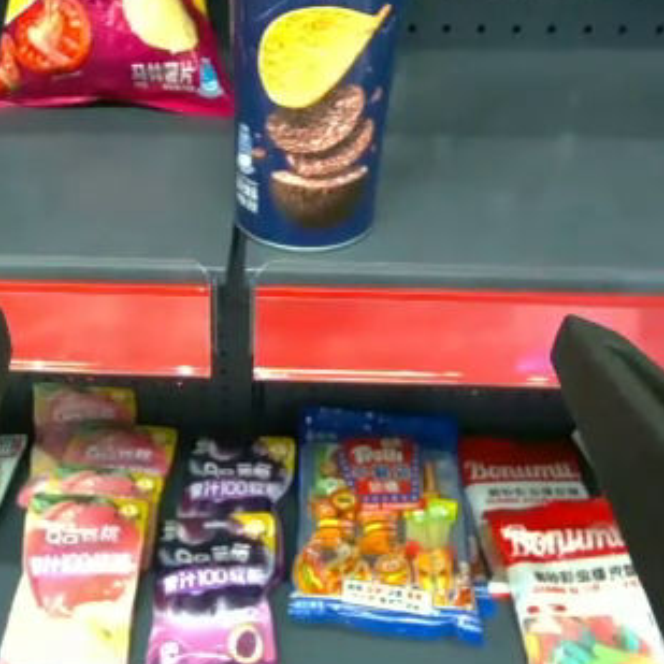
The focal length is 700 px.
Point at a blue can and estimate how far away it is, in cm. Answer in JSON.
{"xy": [316, 16], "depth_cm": 24.6}
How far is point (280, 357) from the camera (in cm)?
29.7
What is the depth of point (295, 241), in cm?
30.5
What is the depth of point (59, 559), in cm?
62.7
